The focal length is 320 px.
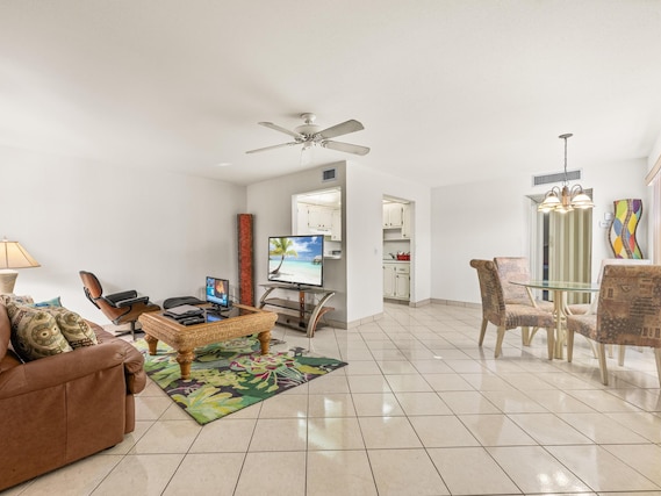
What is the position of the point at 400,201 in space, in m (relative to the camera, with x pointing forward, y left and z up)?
(5.93, -1.27, 0.86)

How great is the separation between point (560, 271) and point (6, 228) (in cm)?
824

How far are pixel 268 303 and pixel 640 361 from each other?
440 cm

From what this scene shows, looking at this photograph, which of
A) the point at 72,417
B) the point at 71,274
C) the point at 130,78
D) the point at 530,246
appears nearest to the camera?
the point at 72,417

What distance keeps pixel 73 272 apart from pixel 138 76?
3237mm

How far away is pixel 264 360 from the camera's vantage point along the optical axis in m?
3.24

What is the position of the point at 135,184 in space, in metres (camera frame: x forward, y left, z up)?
(4.68, 2.98, 0.97)

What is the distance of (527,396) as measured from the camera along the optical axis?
8.42 ft

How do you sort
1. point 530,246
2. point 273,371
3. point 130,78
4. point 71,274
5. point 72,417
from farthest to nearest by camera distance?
point 530,246 > point 71,274 > point 273,371 > point 130,78 > point 72,417

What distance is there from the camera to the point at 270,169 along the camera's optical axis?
4.89m

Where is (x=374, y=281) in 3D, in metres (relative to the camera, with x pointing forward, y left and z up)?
(5.09, -0.69, -0.53)

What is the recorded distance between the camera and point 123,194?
180 inches

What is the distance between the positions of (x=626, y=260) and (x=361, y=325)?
3294 millimetres

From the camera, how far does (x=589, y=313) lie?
3408 millimetres

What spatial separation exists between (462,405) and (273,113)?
287 centimetres

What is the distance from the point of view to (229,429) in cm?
204

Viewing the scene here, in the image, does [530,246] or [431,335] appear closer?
[431,335]

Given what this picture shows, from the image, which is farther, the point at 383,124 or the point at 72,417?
the point at 383,124

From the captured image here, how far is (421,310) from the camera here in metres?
5.95

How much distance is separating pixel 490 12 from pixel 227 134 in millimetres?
2555

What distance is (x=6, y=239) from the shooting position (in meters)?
3.53

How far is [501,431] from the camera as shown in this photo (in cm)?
208

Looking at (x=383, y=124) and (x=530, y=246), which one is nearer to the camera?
(x=383, y=124)
